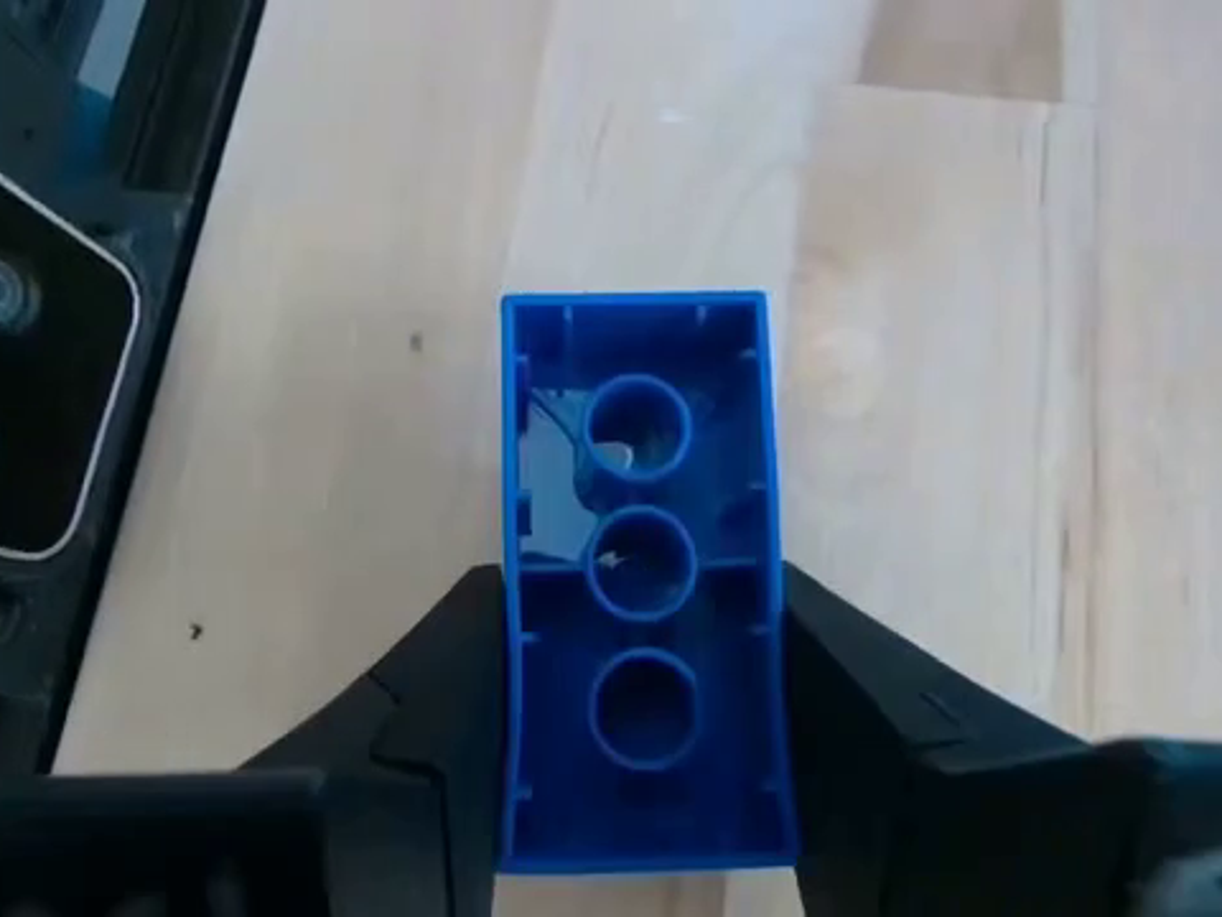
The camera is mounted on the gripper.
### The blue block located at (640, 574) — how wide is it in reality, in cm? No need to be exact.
3 cm

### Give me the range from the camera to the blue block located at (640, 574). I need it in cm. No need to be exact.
9 cm or so.

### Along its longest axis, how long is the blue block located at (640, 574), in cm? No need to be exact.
6 cm end to end.

